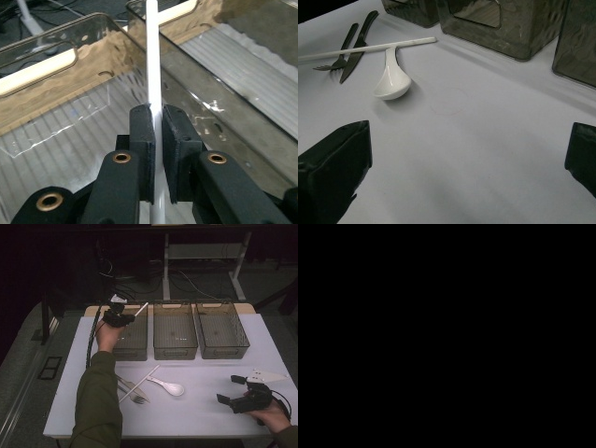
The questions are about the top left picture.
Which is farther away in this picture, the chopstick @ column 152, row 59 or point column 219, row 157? the chopstick @ column 152, row 59
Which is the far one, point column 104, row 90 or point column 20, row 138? point column 104, row 90
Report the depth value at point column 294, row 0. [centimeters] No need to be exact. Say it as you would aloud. twenty-five centimetres
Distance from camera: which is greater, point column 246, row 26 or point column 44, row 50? point column 246, row 26
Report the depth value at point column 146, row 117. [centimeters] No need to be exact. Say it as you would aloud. ten centimetres
